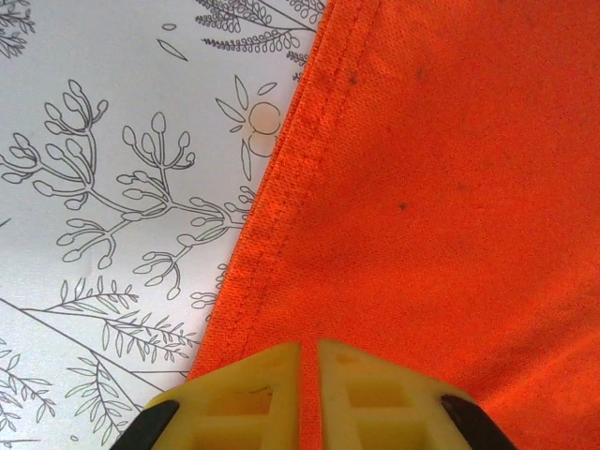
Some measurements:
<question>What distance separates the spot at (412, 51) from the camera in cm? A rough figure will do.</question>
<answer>13</answer>
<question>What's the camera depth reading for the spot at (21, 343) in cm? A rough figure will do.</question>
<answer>11</answer>
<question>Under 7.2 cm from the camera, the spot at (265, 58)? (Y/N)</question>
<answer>N.</answer>
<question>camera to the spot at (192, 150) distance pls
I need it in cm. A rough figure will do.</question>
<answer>11</answer>
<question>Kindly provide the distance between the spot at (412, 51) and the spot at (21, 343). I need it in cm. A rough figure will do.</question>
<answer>16</answer>
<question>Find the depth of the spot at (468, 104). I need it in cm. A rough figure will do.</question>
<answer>14</answer>
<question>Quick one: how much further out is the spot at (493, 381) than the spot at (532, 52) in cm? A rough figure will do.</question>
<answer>4</answer>
